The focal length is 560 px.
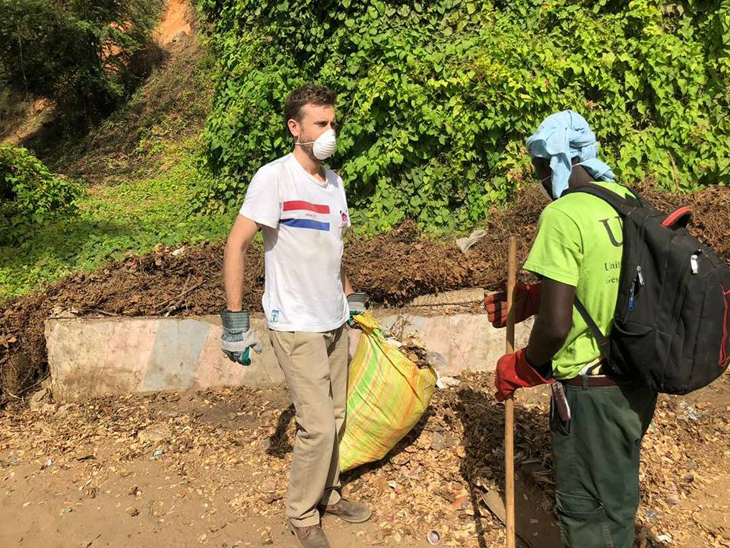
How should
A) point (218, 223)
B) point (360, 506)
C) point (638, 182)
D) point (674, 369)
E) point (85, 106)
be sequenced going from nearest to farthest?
point (674, 369)
point (360, 506)
point (638, 182)
point (218, 223)
point (85, 106)

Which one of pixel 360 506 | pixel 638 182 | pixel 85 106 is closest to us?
pixel 360 506

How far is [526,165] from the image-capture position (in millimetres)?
5840

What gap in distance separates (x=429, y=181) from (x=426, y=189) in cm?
10

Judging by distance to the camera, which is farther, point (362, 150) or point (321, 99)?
point (362, 150)

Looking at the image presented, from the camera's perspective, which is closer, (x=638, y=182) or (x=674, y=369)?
(x=674, y=369)

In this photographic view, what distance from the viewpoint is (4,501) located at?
361 centimetres

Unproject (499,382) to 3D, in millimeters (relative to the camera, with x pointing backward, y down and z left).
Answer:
(-2416, 464, -577)

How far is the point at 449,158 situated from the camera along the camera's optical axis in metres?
6.12

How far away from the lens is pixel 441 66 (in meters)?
5.99

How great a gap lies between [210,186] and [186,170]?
3.69 m

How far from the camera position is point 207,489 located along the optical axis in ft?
11.9

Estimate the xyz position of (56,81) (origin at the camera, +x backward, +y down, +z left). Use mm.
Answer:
(-17844, -6090, 9741)

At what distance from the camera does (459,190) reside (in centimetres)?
617

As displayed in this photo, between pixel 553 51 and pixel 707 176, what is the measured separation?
2.02 metres

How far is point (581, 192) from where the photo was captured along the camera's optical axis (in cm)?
209

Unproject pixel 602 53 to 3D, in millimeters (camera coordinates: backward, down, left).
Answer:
(-5938, -2314, -2498)

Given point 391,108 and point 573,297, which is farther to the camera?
point 391,108

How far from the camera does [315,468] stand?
2.95 metres

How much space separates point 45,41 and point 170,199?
1084 cm

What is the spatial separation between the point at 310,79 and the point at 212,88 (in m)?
9.01

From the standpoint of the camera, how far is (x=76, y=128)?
17969 millimetres

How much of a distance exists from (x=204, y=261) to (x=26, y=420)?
195 cm
